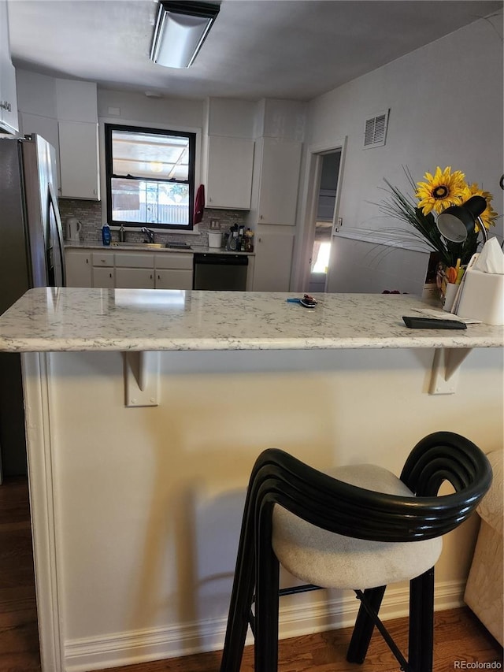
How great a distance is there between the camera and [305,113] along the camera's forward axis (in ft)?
15.1

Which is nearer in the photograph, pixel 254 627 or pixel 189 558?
pixel 254 627

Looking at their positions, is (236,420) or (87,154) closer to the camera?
(236,420)

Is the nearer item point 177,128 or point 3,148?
point 3,148

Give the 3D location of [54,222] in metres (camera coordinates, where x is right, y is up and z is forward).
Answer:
(-1.10, 0.63, 2.52)

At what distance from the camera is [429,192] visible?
1.33 meters

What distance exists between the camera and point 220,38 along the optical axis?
293cm

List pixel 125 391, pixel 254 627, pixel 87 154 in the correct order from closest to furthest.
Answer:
pixel 254 627 < pixel 125 391 < pixel 87 154

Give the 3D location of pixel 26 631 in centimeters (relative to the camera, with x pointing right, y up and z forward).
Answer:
(-75, -98, 150)

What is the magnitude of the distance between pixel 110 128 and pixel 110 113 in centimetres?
14

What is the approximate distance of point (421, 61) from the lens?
2.83 meters

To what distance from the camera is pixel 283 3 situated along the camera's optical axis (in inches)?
92.7

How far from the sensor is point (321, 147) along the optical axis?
4266 mm

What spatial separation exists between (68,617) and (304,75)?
3837 mm

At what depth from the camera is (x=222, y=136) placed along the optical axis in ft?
15.7

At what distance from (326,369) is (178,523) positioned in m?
0.64

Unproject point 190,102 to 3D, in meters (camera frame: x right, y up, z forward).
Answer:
(-0.68, 2.56, 4.95)

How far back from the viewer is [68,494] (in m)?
1.23

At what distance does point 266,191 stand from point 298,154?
49cm

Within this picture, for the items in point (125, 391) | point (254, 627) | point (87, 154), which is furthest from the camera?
point (87, 154)

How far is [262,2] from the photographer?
2.36m

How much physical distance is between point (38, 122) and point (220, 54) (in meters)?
2.10

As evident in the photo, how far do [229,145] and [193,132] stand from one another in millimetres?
529
